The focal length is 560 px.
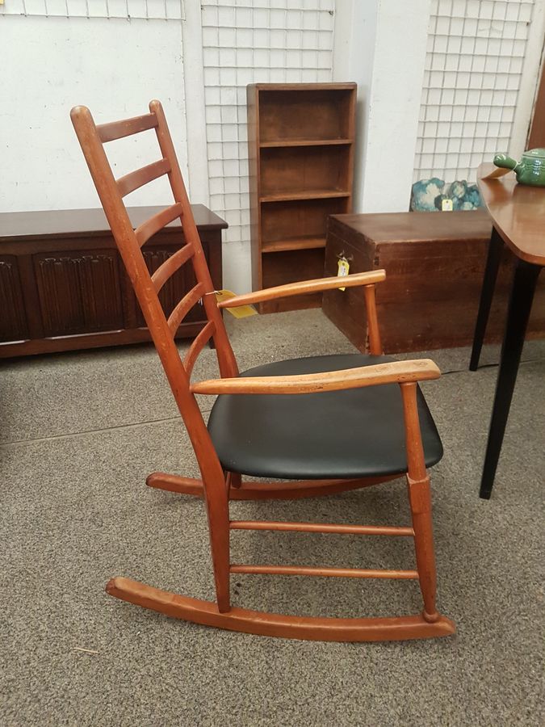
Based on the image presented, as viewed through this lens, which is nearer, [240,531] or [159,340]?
[159,340]

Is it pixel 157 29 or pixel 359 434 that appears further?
pixel 157 29

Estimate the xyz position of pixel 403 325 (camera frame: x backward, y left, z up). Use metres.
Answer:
(-2.30, -0.54, 0.16)

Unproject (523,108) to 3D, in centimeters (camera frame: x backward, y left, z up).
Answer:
(-300, -135, 137)

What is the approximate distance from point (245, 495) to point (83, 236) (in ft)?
4.10

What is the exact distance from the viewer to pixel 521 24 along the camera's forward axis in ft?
9.27

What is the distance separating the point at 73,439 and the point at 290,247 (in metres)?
1.44

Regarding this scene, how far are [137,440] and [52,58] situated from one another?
166 centimetres

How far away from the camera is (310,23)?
2.58 meters

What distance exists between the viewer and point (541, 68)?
9.53 ft

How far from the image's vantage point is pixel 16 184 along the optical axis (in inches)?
96.4

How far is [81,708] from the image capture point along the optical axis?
1019mm

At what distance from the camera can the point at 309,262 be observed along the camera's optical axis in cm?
294

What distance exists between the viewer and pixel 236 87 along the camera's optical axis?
2592 mm

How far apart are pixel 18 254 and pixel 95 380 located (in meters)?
0.55

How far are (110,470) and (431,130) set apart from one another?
237 cm

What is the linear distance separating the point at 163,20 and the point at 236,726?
2.54 m

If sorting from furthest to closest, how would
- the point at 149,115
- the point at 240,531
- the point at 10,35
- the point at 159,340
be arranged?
the point at 10,35, the point at 240,531, the point at 149,115, the point at 159,340

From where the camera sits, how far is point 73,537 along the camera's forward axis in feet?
4.64

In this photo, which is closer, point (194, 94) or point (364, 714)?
point (364, 714)

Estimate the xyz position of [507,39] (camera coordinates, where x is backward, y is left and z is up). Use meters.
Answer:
(-2.84, -1.19, 1.64)

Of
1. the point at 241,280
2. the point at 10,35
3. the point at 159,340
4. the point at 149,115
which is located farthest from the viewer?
the point at 241,280

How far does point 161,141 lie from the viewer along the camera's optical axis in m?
1.16
